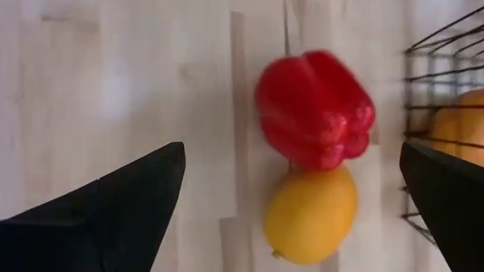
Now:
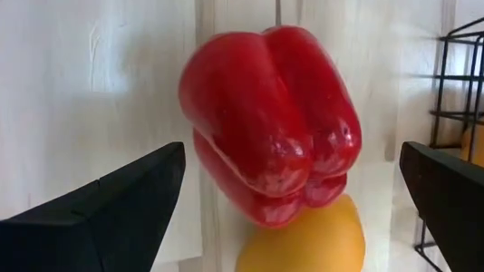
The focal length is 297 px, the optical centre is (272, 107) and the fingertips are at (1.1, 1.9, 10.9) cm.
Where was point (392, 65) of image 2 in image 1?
[372, 75]
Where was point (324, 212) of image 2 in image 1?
[332, 177]
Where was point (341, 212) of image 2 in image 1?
[341, 181]
